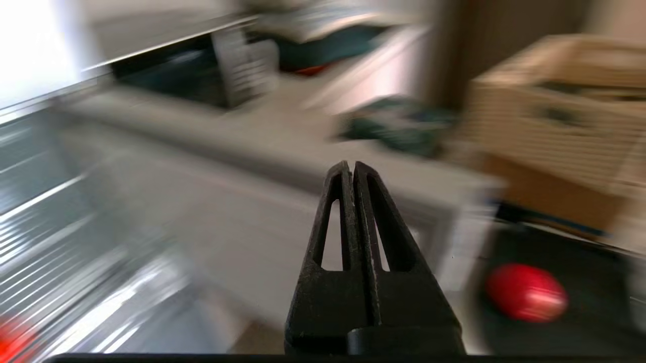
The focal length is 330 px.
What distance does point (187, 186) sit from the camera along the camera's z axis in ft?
1.383

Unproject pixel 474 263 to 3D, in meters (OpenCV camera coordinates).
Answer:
(0.271, 0.150, 0.586)

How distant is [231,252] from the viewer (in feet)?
1.499

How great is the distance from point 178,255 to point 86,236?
0.187 meters

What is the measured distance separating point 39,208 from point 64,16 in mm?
300

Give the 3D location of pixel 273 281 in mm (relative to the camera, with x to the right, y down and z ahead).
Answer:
(-69, 138, 447)

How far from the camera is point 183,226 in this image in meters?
0.481

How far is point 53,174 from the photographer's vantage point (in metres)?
0.516

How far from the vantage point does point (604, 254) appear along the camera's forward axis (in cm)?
58.8

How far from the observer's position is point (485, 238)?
62.6cm

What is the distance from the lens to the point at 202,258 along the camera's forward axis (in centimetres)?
50.9

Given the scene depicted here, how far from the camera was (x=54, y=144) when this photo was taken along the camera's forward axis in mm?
504

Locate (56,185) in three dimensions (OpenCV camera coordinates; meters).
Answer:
(-0.429, 0.009, 0.522)

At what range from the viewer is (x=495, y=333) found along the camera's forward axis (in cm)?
49.1
